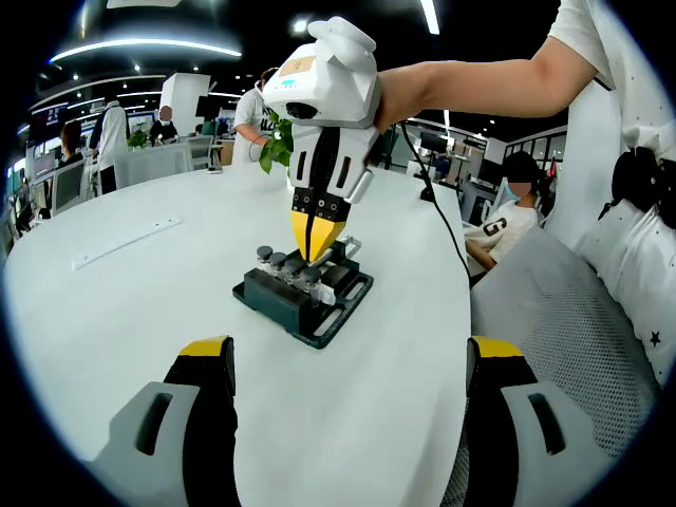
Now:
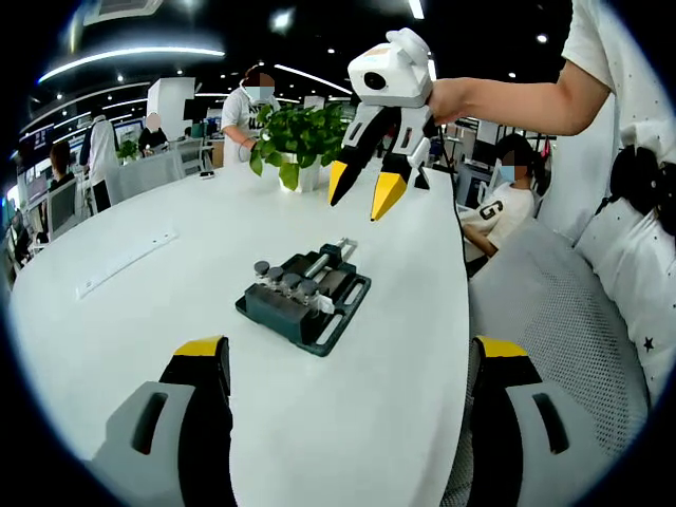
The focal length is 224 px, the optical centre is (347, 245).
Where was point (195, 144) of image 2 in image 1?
[205, 141]
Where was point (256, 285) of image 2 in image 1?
[256, 270]
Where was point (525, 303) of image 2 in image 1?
[528, 309]
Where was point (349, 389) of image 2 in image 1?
[344, 384]
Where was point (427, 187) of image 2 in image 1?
[433, 199]
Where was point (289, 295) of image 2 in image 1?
[290, 281]
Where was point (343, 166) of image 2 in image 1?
moved
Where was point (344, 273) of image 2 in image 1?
[347, 268]
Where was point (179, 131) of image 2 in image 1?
[190, 127]
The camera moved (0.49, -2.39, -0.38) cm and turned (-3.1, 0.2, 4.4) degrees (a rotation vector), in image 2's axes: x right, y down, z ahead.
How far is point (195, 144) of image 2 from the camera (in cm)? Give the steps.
Match in image 1: (205, 141)
Lens distortion: too large to triangulate
Estimated depth ~ 233.5 cm
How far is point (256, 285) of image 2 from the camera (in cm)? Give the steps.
Match in image 1: (256, 270)
Lens distortion: too large to triangulate
Estimated depth ~ 24.1 cm
